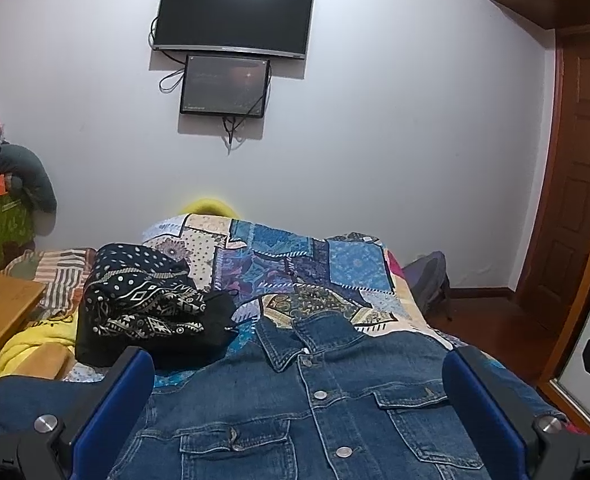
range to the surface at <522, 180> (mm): 1969
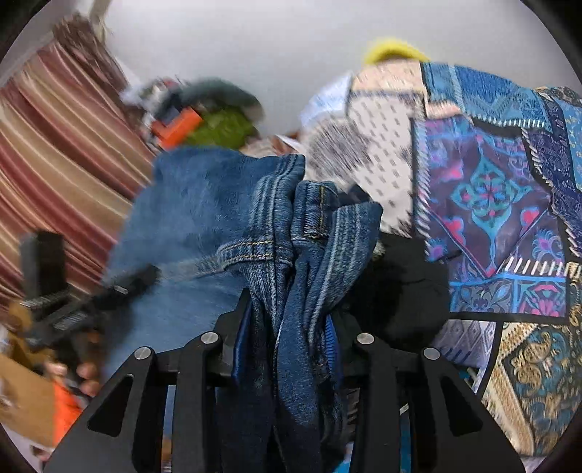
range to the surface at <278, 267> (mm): 94
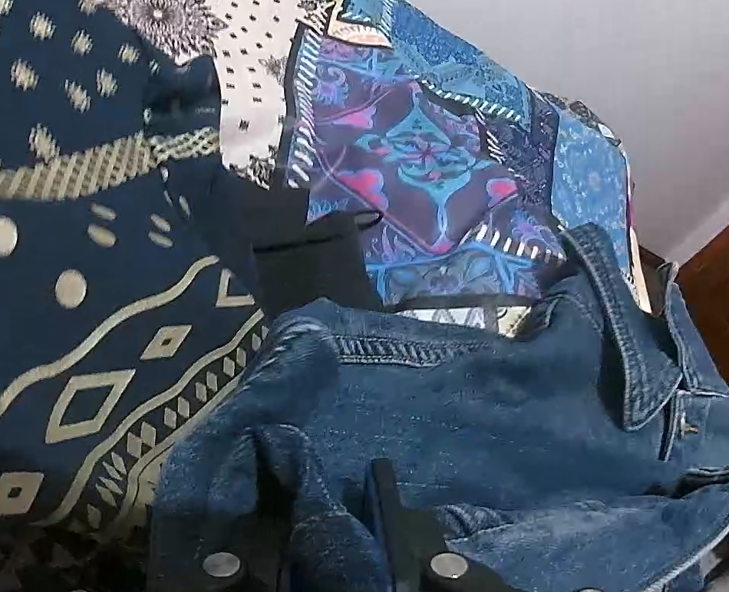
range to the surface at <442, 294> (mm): 236
